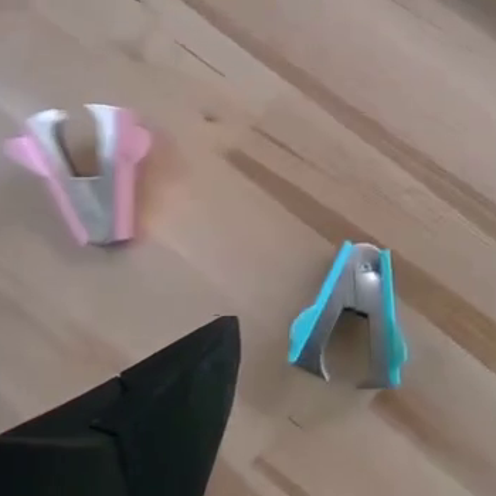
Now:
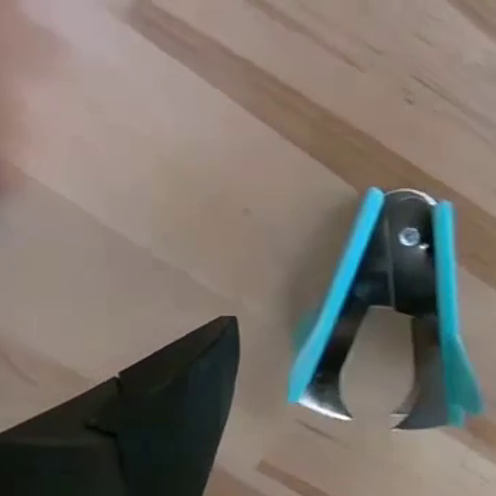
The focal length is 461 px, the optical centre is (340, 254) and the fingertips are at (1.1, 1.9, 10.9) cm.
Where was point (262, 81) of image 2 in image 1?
[291, 190]
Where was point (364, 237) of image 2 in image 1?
[340, 267]
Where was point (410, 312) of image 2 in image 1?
[364, 314]
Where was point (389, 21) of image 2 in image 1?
[357, 163]
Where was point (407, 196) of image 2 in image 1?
[365, 247]
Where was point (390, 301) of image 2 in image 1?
[353, 306]
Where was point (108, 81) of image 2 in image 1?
[210, 187]
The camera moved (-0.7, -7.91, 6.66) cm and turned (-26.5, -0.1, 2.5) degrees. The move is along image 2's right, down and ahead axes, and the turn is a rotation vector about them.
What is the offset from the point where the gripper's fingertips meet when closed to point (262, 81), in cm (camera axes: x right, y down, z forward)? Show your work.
In image 1: (291, 190)
Lens distortion: small
With the camera's turn undone = (291, 190) rotated by (26.5, 0.1, -2.5) degrees = (274, -59)
Shift in y = -59 - 81 = -140 px
Pixels from centre = -59 - 254 = -313 px
Depth = (focal length * move down - pixels from centre * move ahead) / shift = (461 * (-7.91) - (-313) * 6.66) / (-140) = (-3646.51 - (-2084.58)) / (-140) = -1561.93 / (-140) = 11.2 cm
Right of the camera = (x - centre x) * depth / focal length = (262 - 340) * 11.2 / 461 = -1.9 cm
Down from the camera = (y - centre y) * depth / focal length = (81 - 254) * 11.2 / 461 = -4.2 cm
Offset = (right, down, depth) - fingertips = (-1.9, -4.2, 11.2) - (1.1, 1.9, 10.9) = (-3.0, -6.1, 0.3) cm
Between the fingers? no
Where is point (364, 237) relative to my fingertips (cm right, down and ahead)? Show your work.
In image 1: (340, 267)
Lens distortion: small
With the camera's turn undone = (340, 267) rotated by (26.5, 0.1, -2.5) degrees = (336, 40)
Shift in y = 40 - 237 = -197 px
Pixels from centre = 40 - 254 = -214 px
Depth = (focal length * move down - pixels from centre * move ahead) / shift = (461 * (-7.91) - (-214) * 6.66) / (-197) = (-3646.51 - (-1425.24)) / (-197) = -2221.27 / (-197) = 11.3 cm
Right of the camera = (x - centre x) * depth / focal length = (364 - 340) * 11.3 / 461 = 0.6 cm
Down from the camera = (y - centre y) * depth / focal length = (237 - 254) * 11.3 / 461 = -0.4 cm
Offset = (right, down, depth) - fingertips = (0.6, -0.4, 11.3) - (1.1, 1.9, 10.9) = (-0.5, -2.3, 0.4) cm
Between the fingers? no
